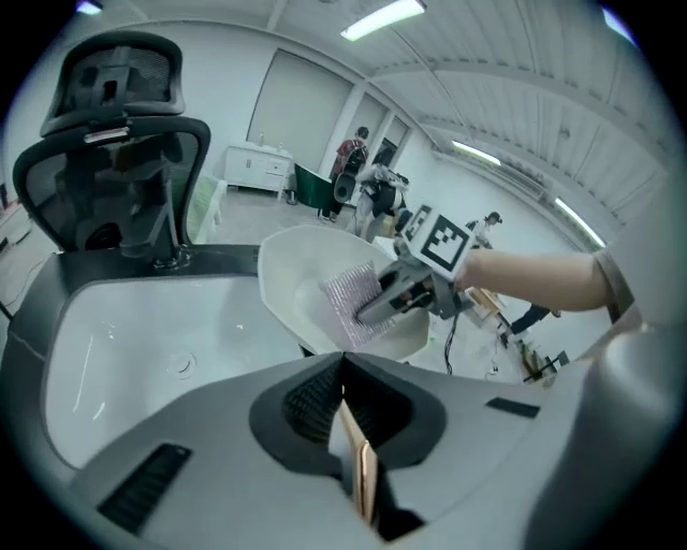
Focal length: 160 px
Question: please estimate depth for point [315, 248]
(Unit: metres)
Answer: roughly 0.352 meters

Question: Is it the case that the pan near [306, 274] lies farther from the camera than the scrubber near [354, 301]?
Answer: yes

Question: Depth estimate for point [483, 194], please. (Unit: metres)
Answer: roughly 3.062 meters

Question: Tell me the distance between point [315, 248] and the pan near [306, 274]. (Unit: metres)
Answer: roughly 0.062 meters

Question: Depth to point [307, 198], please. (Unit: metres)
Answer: roughly 2.849 meters

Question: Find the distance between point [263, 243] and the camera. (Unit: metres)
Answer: roughly 0.231 meters

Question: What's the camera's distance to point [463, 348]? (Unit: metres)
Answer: roughly 1.625 meters

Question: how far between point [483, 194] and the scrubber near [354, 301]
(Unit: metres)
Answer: roughly 4.964 meters

